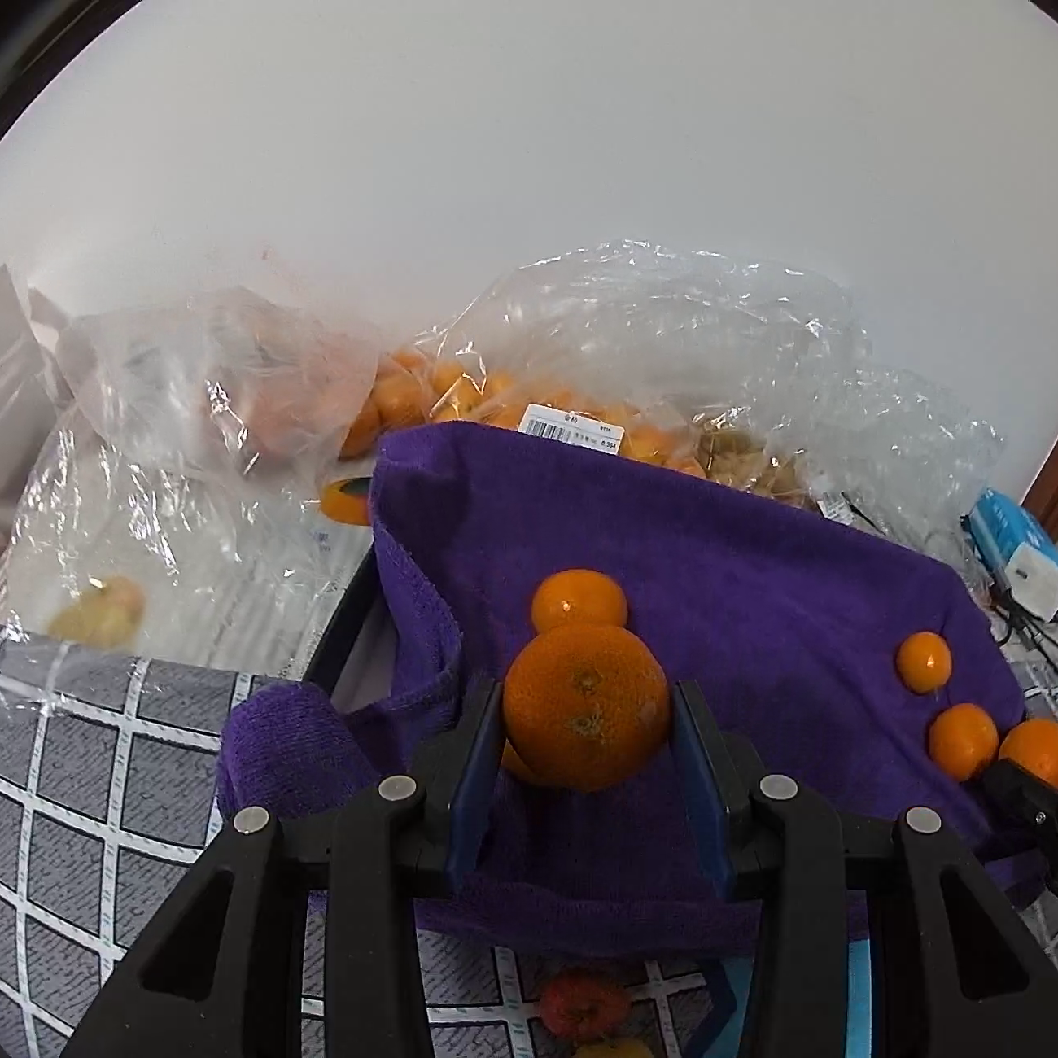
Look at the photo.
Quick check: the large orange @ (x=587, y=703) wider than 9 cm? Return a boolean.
false
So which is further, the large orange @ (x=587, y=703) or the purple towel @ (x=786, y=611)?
the purple towel
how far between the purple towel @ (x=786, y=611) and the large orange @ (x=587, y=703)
0.173 m
